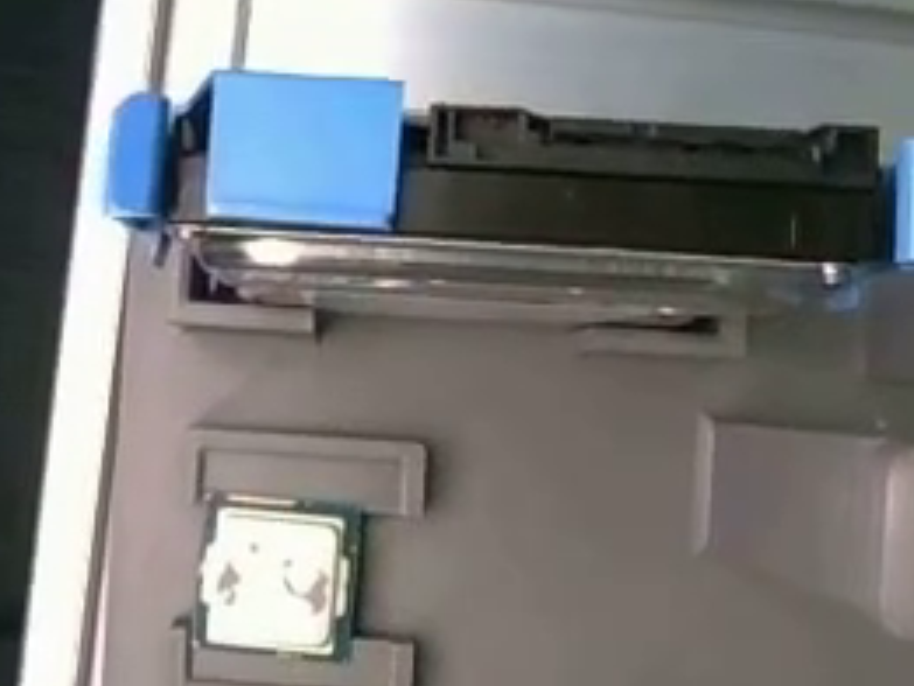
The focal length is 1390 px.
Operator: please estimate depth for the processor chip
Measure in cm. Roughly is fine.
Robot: 32 centimetres
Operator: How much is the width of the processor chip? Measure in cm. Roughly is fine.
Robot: 4 centimetres
